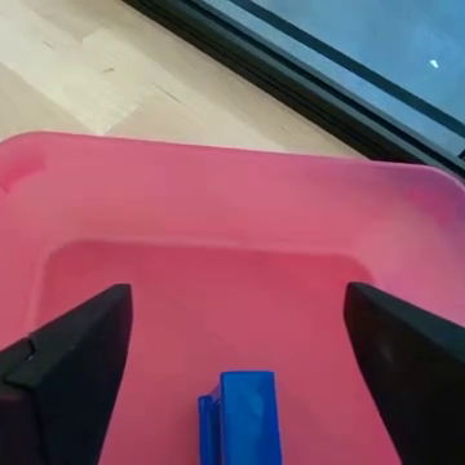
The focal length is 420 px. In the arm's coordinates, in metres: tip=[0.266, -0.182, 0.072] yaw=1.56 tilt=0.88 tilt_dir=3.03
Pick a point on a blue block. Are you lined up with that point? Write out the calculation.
Blue block: at (237, 411)
Where the gripper would land if lowered straight down: (205, 370)
Gap right in the image ≈ 0.001 m
Gap up in the image ≈ -0.024 m
Image right, in the arm's axes = (cos(yaw), sin(yaw)) = (cos(1.56), sin(1.56)) = (0.011, 1.000)
Image up, in the arm's axes = (-sin(yaw), cos(yaw)) = (-1.000, 0.011)
Move = gap right * image right + gap up * image up = 0.001 * (0.011, 1.000) + (-0.024) * (-1.000, 0.011) = (0.024, 0.001) m
New position = tip + move = (0.266, -0.182) + (0.024, 0.001) = (0.290, -0.181) m
Distance to move = sqrt(0.024^2 + 0.001^2) = 0.024 m
Lined up (within 0.02 m)? 0.024 >= 0.02, so no
